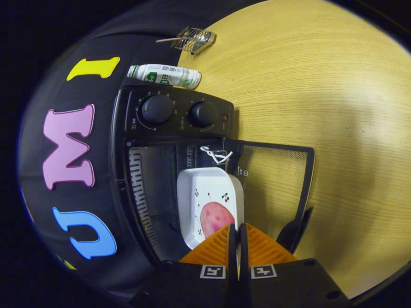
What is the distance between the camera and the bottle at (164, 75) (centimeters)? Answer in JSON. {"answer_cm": 31.5}
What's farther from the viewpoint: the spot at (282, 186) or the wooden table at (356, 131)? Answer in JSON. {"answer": "spot at (282, 186)"}
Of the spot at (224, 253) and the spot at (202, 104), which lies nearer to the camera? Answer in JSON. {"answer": "spot at (224, 253)"}
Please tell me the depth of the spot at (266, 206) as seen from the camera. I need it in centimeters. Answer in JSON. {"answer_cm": 19.9}
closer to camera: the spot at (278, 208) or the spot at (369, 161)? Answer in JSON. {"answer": "spot at (369, 161)"}
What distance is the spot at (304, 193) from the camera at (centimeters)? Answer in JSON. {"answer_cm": 14.3}
